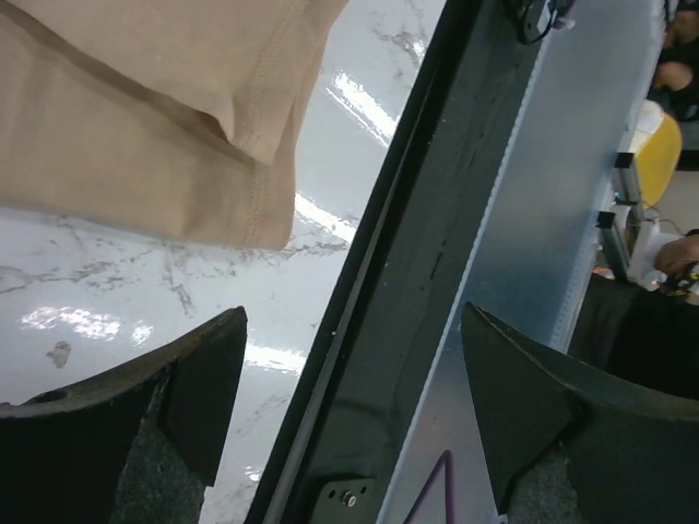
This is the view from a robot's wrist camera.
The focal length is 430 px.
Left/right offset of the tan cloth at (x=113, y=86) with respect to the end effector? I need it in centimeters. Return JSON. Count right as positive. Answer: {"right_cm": -9.2}
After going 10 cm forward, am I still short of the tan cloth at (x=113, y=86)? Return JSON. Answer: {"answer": false}
